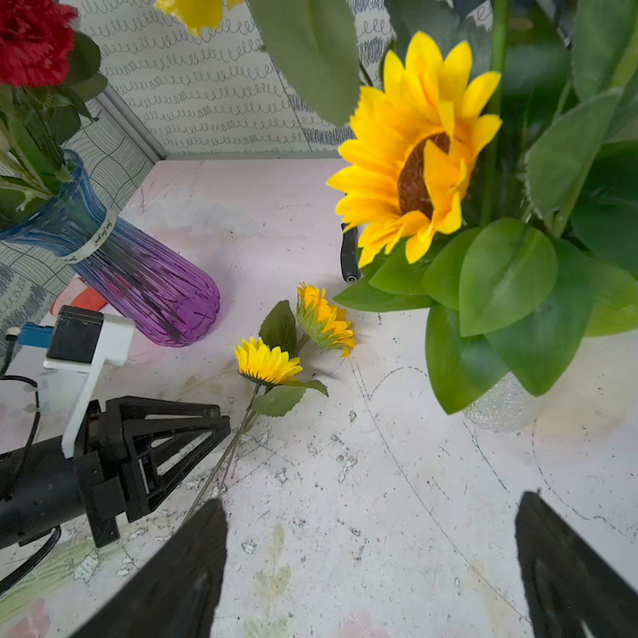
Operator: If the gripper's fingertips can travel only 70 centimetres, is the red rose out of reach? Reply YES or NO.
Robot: NO
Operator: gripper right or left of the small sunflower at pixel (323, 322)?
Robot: right
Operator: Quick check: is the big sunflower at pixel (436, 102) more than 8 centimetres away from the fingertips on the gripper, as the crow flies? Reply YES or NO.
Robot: YES
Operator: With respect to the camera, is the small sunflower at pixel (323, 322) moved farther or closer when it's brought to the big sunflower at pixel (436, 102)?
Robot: closer
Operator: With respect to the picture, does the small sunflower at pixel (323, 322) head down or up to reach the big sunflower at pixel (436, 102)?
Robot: up
